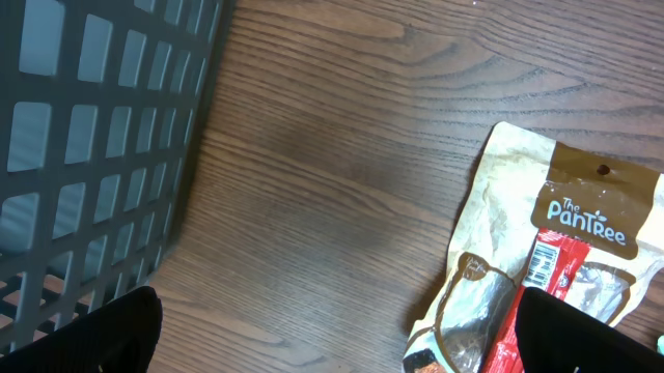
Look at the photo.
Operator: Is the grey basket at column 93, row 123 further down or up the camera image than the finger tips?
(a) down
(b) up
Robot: (b) up
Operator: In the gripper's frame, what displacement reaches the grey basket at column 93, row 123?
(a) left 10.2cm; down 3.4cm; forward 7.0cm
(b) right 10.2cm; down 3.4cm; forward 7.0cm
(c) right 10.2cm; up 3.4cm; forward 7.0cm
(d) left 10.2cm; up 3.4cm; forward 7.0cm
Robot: (d) left 10.2cm; up 3.4cm; forward 7.0cm
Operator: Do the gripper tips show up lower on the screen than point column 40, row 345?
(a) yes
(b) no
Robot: (b) no
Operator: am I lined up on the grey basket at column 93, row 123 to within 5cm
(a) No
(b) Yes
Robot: (a) No
